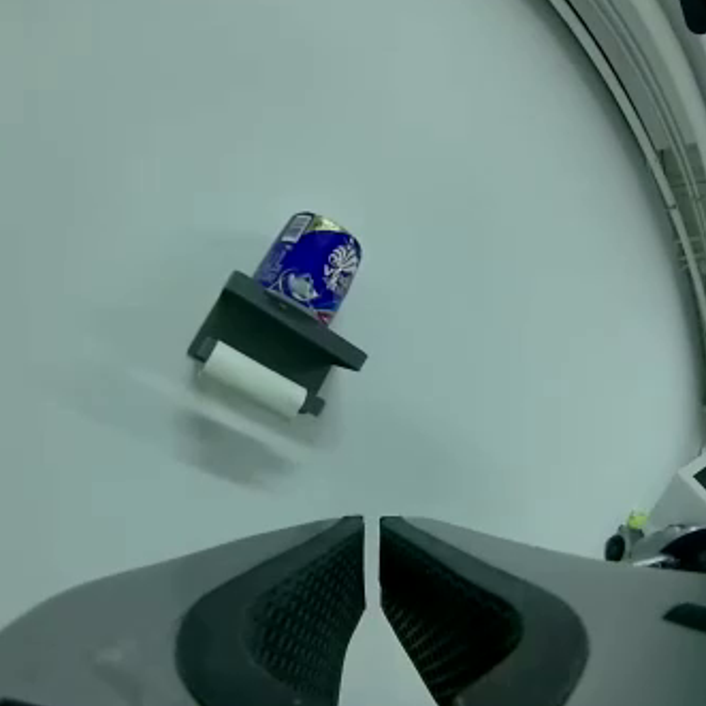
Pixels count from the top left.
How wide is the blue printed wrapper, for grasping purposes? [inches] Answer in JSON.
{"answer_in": 3.5}

